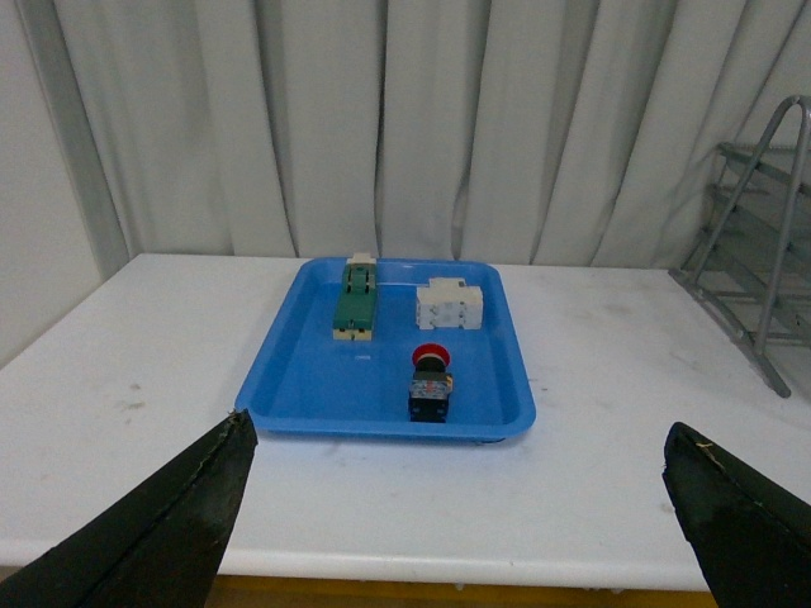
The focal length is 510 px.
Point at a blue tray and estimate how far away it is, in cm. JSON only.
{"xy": [313, 383], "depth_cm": 51.6}
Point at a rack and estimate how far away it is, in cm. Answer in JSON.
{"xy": [748, 271], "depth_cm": 58.8}
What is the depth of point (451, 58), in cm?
58.8
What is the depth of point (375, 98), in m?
0.620
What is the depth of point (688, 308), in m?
0.656
